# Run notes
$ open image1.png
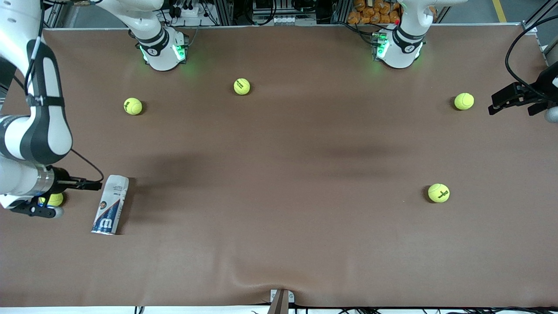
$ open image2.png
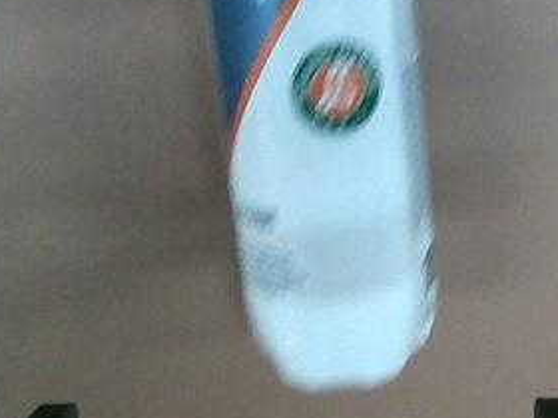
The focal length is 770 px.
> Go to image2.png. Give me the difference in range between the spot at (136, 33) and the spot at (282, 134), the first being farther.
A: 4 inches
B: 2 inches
B
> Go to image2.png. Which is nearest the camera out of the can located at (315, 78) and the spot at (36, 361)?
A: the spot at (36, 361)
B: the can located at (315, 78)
B
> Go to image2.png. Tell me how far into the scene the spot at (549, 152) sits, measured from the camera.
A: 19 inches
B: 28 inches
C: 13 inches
C
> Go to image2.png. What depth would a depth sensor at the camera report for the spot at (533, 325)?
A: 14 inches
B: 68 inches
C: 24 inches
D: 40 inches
A
